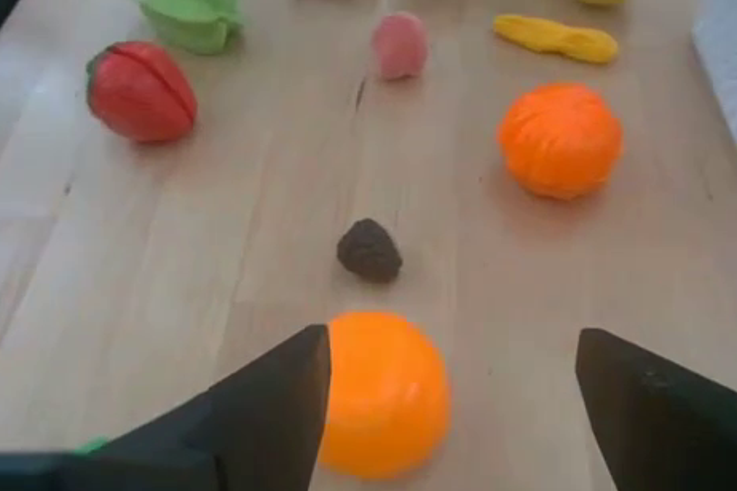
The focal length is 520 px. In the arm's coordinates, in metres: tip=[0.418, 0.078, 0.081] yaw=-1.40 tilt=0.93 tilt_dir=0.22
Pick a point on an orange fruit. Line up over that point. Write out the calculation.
Orange fruit: pixel (382, 394)
Where the gripper would land: (450, 458)
Error right in the picture ≈ -0.020 m
Error up in the picture ≈ 0.008 m
Picture right, in the arm's axes = (cos(yaw), sin(yaw)) = (cos(-1.40), sin(-1.40)) = (0.170, -0.985)
Picture up, in the arm's axes = (-sin(yaw), cos(yaw)) = (0.985, 0.170)
Move = error right × picture right + error up × picture up = -0.020 × (0.170, -0.985) + 0.008 × (0.985, 0.170) = (0.004, 0.021) m
Target = tip + move = (0.418, 0.078) + (0.004, 0.021) = (0.422, 0.099) m
Length of the move = √(0.004² + 0.021²) = 0.021 m
Lined up before moving (within 0.02 m)? 0.021 ≥ 0.02, so no
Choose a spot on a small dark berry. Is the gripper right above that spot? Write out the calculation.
Small dark berry: pixel (369, 251)
Where the gripper would land: (450, 458)
Error right in the picture ≈ -0.030 m
Error up in the picture ≈ 0.075 m
Picture right, in the arm's axes = (cos(yaw), sin(yaw)) = (cos(-1.40), sin(-1.40)) = (0.170, -0.985)
Picture up, in the arm's axes = (-sin(yaw), cos(yaw)) = (0.985, 0.170)
Move = error right × picture right + error up × picture up = -0.030 × (0.170, -0.985) + 0.075 × (0.985, 0.170) = (0.069, 0.042) m
Target = tip + move = (0.418, 0.078) + (0.069, 0.042) = (0.487, 0.120) m
Length of the move = √(0.069² + 0.042²) = 0.081 m
Lined up (within 0.02 m)? 0.081 ≥ 0.02, so no
